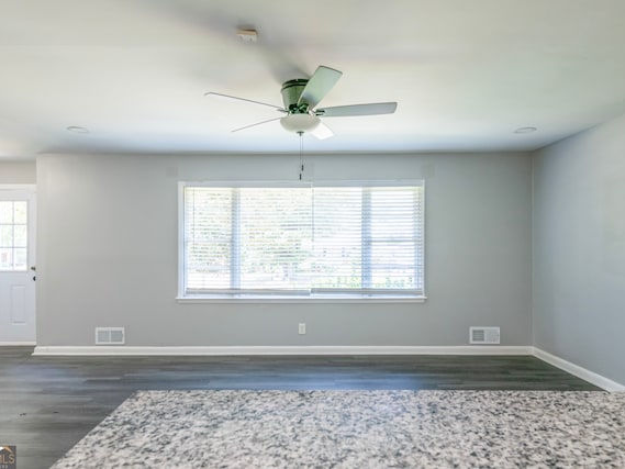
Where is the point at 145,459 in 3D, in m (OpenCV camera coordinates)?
(-0.35, 0.47, 0.74)

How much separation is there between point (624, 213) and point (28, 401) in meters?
5.42

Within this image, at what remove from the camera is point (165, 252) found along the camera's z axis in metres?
4.43

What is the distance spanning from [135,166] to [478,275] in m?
4.44

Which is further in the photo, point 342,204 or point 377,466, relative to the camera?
point 342,204

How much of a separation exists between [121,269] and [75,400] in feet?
5.46

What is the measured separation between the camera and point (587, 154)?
12.0 feet

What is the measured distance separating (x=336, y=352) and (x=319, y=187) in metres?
2.04

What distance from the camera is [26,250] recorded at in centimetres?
473

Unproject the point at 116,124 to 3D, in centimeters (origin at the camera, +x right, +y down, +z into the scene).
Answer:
(-179, -100, 325)

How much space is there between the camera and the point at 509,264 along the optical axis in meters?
4.53

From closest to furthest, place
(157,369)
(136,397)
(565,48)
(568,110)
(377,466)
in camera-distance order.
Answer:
1. (377,466)
2. (136,397)
3. (565,48)
4. (568,110)
5. (157,369)

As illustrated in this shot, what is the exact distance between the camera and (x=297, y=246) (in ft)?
14.8

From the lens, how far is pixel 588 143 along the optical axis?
143 inches

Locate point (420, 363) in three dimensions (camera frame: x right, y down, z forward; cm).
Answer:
(121, 145, 416)

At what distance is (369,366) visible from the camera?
13.2 feet

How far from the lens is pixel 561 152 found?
401 cm

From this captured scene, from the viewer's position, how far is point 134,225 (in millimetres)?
4418

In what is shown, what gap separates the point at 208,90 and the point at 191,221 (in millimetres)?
2288

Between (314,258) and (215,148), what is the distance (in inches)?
69.7

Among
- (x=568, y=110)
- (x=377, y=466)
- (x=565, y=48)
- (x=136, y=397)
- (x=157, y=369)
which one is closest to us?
(x=377, y=466)

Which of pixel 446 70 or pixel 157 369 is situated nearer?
pixel 446 70

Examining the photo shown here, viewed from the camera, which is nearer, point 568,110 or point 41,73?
point 41,73
